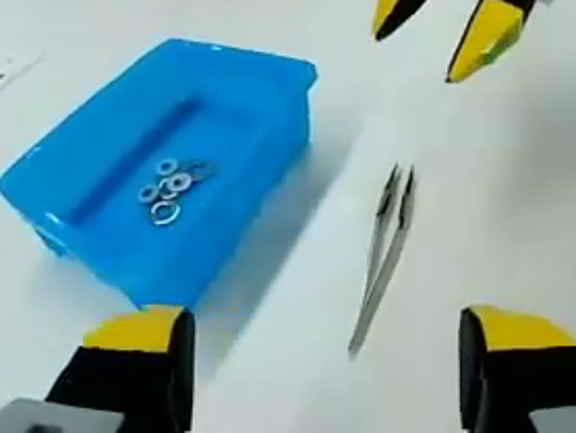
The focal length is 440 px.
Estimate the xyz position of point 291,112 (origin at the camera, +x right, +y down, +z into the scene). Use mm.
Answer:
(2, -58, 243)

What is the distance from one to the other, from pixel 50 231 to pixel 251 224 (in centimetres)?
10.9

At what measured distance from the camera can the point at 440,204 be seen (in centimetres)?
24.0

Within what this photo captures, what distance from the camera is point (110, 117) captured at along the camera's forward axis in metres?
0.26

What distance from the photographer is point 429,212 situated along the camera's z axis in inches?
9.37

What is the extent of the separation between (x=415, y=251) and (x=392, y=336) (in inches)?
1.99

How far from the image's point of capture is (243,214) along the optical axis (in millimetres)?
232

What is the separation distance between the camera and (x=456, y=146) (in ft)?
0.89

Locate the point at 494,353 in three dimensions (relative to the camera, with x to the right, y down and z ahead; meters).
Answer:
(0.045, 0.033, 0.088)

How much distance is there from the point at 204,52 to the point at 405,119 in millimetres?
148

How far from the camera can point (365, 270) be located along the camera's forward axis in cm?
21.8

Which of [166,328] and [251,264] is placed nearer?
[166,328]

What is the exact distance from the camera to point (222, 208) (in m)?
0.21

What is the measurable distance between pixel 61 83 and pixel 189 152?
18.9cm

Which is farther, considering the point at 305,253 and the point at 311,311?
the point at 305,253

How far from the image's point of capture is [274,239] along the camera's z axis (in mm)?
237

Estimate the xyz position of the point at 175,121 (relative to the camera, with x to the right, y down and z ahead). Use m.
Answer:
(-0.083, -0.067, 0.307)

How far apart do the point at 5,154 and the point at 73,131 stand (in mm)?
121

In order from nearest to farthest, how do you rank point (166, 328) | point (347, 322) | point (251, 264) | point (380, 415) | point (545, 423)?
point (545, 423) → point (166, 328) → point (380, 415) → point (347, 322) → point (251, 264)

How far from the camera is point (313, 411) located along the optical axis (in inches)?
6.91

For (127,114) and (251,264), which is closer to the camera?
(251,264)

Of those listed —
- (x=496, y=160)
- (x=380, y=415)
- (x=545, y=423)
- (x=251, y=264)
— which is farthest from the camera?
(x=496, y=160)

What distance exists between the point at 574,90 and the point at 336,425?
312 millimetres
